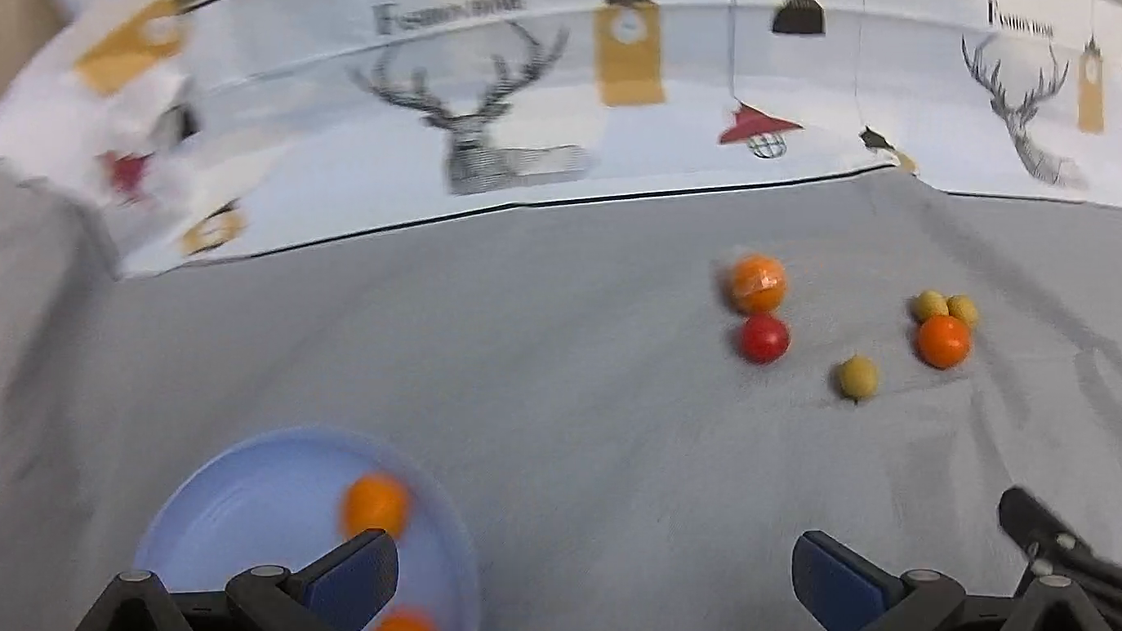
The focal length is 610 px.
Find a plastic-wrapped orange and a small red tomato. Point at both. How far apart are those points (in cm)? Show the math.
Plastic-wrapped orange: at (759, 279), depth ≈ 37.3 cm
Small red tomato: at (763, 339), depth ≈ 36.2 cm
Gap in the image plane ≈ 3.9 cm
Depth gap = 37.3 − 36.2 = 1.1 cm
Straight-line distance = √(gap in the image plane² + depth gap²) = √(3.9² + 1.1²) = 4.1 cm
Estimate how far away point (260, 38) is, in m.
0.404
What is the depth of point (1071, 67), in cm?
49.6
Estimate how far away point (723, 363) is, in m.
0.371
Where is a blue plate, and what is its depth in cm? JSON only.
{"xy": [264, 500], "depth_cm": 29.8}
